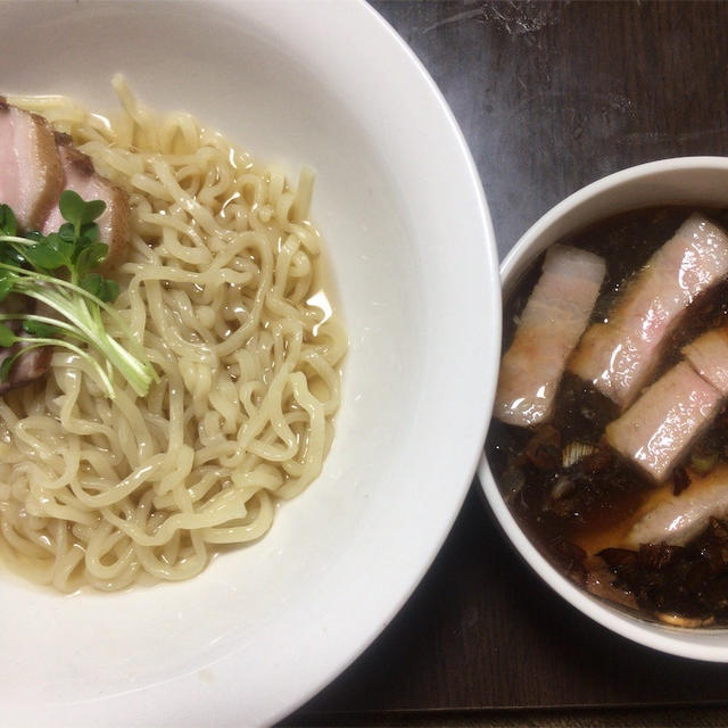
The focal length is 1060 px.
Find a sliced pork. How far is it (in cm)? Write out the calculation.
Location: (548, 334)
Endpoints: (510, 423), (582, 250)
Size in the image = sqrt((582 - 510)^2 + (423 - 250)^2) = 187 px
Actual size ≈ 5.5 cm
Depth = focal length * actual size / size in the image = 1060 * 5.5 / 187 = 31.2 cm
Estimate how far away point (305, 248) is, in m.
0.326
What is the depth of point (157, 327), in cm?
31.3
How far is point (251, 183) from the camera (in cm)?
32.7
